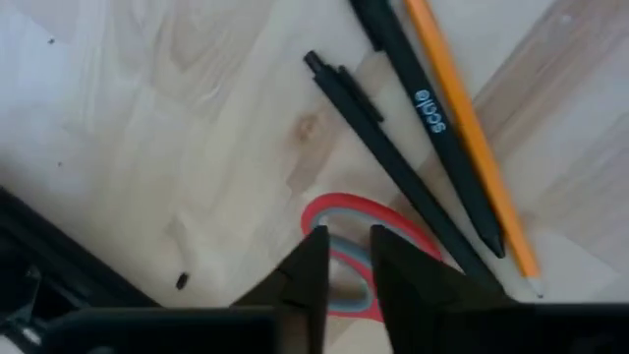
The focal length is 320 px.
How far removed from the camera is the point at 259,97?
15.3 cm

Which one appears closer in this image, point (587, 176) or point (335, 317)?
point (587, 176)

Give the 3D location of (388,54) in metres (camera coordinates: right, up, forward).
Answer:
(0.029, 0.051, 0.129)

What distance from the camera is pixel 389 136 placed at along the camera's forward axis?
14.4 centimetres

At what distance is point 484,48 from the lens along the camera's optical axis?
0.125m

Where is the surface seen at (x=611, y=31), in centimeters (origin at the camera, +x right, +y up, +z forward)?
(10.6, 5.3, 11.4)

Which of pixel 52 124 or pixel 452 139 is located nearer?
pixel 452 139

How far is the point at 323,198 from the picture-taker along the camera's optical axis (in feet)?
0.519

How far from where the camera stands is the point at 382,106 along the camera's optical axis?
14.1 cm

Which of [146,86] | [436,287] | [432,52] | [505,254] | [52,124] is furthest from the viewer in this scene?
[52,124]

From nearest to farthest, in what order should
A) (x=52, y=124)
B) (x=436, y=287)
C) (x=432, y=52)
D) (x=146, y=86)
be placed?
(x=436, y=287), (x=432, y=52), (x=146, y=86), (x=52, y=124)

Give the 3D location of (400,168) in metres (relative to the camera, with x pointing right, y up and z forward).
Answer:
(0.037, 0.005, 0.141)

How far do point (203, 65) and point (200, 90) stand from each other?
0.013 metres

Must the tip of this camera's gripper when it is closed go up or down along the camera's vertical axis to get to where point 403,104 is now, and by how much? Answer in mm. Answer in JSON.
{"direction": "up", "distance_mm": 52}

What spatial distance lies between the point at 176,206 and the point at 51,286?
0.106 meters

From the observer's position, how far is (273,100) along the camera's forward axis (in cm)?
15.2

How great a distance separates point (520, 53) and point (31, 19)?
242mm

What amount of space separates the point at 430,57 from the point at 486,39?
0.071 ft

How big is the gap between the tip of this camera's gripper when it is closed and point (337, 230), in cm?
5.5

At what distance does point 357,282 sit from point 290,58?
118 millimetres

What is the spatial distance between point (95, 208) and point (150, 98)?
3.45 inches

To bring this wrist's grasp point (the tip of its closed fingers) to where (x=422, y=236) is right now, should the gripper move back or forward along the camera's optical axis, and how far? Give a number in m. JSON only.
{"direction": "forward", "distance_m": 0.038}

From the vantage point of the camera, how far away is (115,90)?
17.2cm

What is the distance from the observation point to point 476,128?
12.8cm

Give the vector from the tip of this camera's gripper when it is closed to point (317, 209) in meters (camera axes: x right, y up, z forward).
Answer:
(-0.010, 0.004, 0.049)

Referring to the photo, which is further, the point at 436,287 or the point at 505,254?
the point at 505,254

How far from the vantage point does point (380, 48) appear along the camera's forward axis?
13.1cm
